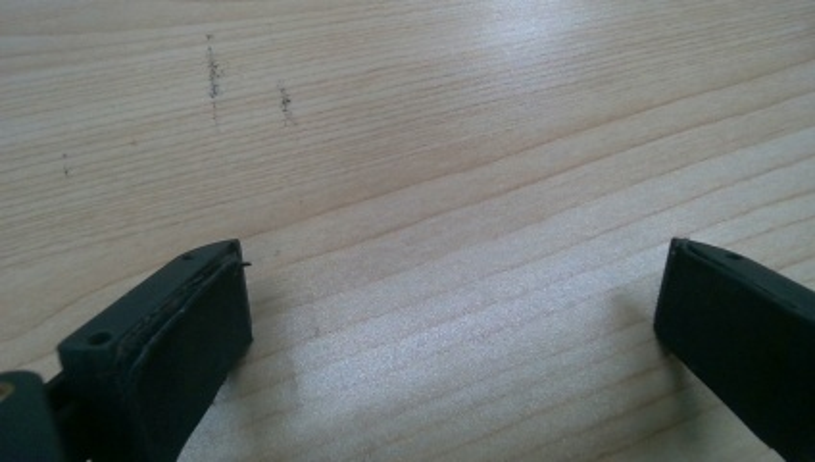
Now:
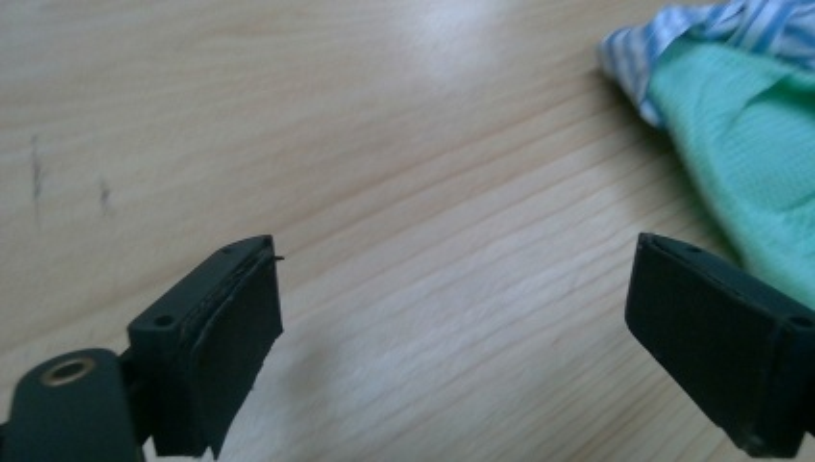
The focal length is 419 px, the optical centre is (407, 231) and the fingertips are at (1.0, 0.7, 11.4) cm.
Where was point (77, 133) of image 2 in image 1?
[254, 35]
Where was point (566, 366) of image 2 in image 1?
out of view
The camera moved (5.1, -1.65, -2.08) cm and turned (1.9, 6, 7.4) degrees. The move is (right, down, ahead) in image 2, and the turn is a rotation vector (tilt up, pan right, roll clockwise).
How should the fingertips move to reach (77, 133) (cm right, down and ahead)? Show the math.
Same point in image 1: (254, 35)
Lens distortion: small
Without the rotation = (254, 35) rotated by (-1.9, -6, -7.4) degrees = (180, 67)
Shift in x = 180 − 77 = 103 px
Pixels from centre = 180 − 407 = -227 px
Depth = (focal length × move right − pixels from centre × move ahead) / shift = (419 × 5.1 − (-227) × (-2.08)) / 103 = (2136.9 − 472.16) / 103 = 1664.74 / 103 = 16.2 cm
Right of the camera = (x − centre x) × depth / focal length = (77 − 407) × 16.2 / 419 = -12.8 cm
Down from the camera = (y − centre y) × depth / focal length = (133 − 231) × 16.2 / 419 = -3.8 cm
Offset = (right, down, depth) − fingertips = (-12.8, -3.8, 16.2) − (1.0, 0.7, 11.4) = (-13.8, -4.5, 4.8) cm
If I closed now, would that point be between the fingertips? no
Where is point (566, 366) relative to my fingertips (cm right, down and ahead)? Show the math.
Same point in image 1: out of view, so can't triangulate
Depth ≈ 12.1 cm
Right of the camera = (x − centre x) × depth / focal length = (566 − 407) × 12.1 / 419 = 4.6 cm
Down from the camera = (y − centre y) × depth / focal length = (366 − 231) × 12.1 / 419 = 3.9 cm
Offset = (right, down, depth) − fingertips = (4.6, 3.9, 12.1) − (1.0, 0.7, 11.4) = (3.6, 3.2, 0.7) cm
If I closed now, would that point be between the fingertips? no
